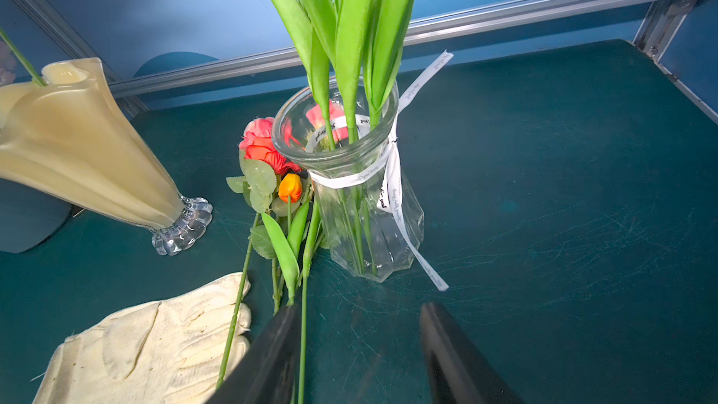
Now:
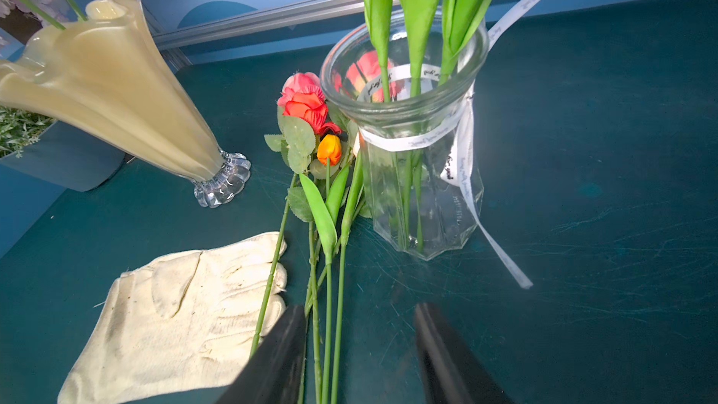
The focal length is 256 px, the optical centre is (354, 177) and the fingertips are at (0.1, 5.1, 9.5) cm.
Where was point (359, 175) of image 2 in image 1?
[317, 210]
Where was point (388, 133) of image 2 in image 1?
[331, 174]
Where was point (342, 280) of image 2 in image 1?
[305, 311]
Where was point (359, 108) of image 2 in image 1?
[304, 158]
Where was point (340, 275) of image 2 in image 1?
[303, 307]
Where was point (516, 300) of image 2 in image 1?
[457, 308]
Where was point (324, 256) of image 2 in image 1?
[288, 290]
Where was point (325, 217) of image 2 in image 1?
[287, 252]
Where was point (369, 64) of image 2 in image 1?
[314, 116]
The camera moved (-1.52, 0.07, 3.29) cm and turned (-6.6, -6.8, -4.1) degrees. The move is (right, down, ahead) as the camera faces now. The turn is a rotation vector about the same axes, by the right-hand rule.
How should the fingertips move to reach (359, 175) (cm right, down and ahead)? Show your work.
Match in image 1: (317, 210)
Lens distortion: small
Without the rotation = (317, 210) rotated by (6.6, 6.8, 4.1) degrees = (347, 179)
Disparity in x = 347 - 359 = -12 px
Pixels from centre = 347 - 354 = -7 px
Depth = (focal length * move right - pixels from centre * move ahead) / disparity = (256 * (-1.52) - (-7) * 3.29) / (-12) = (-389.12 - (-23.03)) / (-12) = -366.09 / (-12) = 30.5 cm
Right of the camera = (x - centre x) * depth / focal length = (359 - 354) * 30.5 / 256 = 0.6 cm
Down from the camera = (y - centre y) * depth / focal length = (175 - 177) * 30.5 / 256 = -0.2 cm
Offset = (right, down, depth) - fingertips = (0.6, -0.2, 30.5) - (0.1, 5.1, 9.5) = (0.5, -5.3, 21.0) cm
If I closed now, would that point be between the fingertips? no
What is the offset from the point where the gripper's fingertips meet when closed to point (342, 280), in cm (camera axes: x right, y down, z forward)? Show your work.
Match in image 1: (305, 311)
Lens distortion: small
Without the rotation = (305, 311) rotated by (6.6, 6.8, 4.1) degrees = (330, 271)
Disparity in x = 330 - 342 = -12 px
Pixels from centre = 330 - 354 = -24 px
Depth = (focal length * move right - pixels from centre * move ahead) / disparity = (256 * (-1.52) - (-24) * 3.29) / (-12) = (-389.12 - (-78.96)) / (-12) = -310.16 / (-12) = 25.8 cm
Right of the camera ≈ -1.2 cm
Down from the camera ≈ 9.6 cm
Offset = (right, down, depth) - fingertips = (-1.2, 9.6, 25.8) - (0.1, 5.1, 9.5) = (-1.3, 4.5, 16.3) cm
If I closed now, would that point be between the fingertips? no
